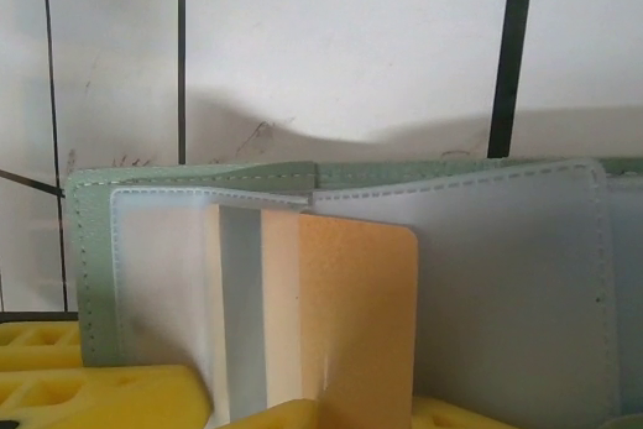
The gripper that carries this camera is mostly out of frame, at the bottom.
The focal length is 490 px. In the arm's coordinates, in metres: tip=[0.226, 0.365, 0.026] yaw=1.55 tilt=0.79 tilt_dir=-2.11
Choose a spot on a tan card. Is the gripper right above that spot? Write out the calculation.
Tan card: pixel (355, 349)
Going straight down, the gripper lands at: (359, 422)
Error right in the image ≈ 0.003 m
Error up in the image ≈ 0.016 m
Image right, in the arm's axes = (cos(yaw), sin(yaw)) = (cos(1.55), sin(1.55)) = (0.021, 1.000)
Image up, in the arm's axes = (-sin(yaw), cos(yaw)) = (-1.000, 0.021)
Move = error right · image right + error up · image up = 0.003 · (0.021, 1.000) + 0.016 · (-1.000, 0.021) = (-0.016, 0.003) m
Goal = tip + move = (0.226, 0.365) + (-0.016, 0.003) = (0.210, 0.368) m
Length of the move = √((-0.016)² + 0.003²) = 0.016 m
Lined up (within 0.02 m)? 0.016 < 0.02, so yes
